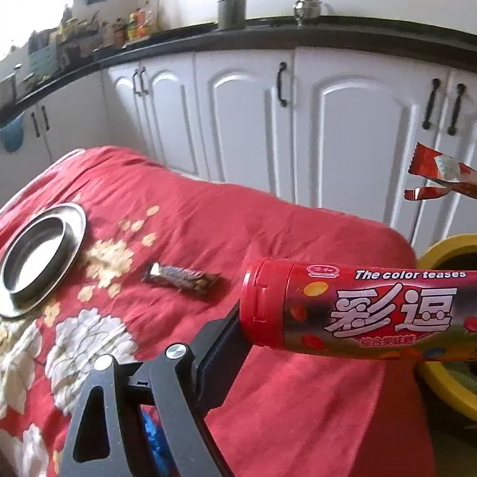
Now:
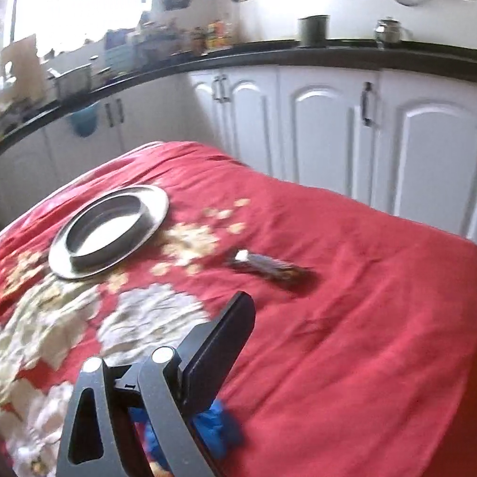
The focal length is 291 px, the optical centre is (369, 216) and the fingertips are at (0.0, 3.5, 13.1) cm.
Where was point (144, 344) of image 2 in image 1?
[85, 374]
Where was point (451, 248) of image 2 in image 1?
[363, 236]
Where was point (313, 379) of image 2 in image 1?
[233, 391]
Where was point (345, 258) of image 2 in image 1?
[252, 260]
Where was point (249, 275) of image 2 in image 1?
[163, 289]
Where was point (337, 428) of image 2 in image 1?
[261, 437]
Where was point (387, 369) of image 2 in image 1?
[302, 374]
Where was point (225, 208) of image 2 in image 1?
[137, 219]
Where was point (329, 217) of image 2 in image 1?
[236, 216]
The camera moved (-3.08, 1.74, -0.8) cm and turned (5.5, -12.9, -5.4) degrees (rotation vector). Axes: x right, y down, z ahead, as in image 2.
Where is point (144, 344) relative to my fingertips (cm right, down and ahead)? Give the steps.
Same point in image 1: (85, 374)
Lens distortion: too large to triangulate
Depth ≈ 16.2 cm
Right of the camera ≈ -17.8 cm
Down from the camera ≈ 10.2 cm
From the fingertips = (right, down, depth) - fingertips = (-17.8, 10.2, 16.2) - (0.0, 3.5, 13.1) = (-17.8, 6.7, 3.1) cm
Between the fingers? no
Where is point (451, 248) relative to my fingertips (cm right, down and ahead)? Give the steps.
Same point in image 1: (363, 236)
Lens distortion: too large to triangulate
Depth ≈ 29.9 cm
Right of the camera ≈ 8.8 cm
Down from the camera ≈ 3.4 cm
From the fingertips = (right, down, depth) - fingertips = (8.8, 3.4, 29.9) - (0.0, 3.5, 13.1) = (8.8, -0.1, 16.8) cm
Between the fingers? no
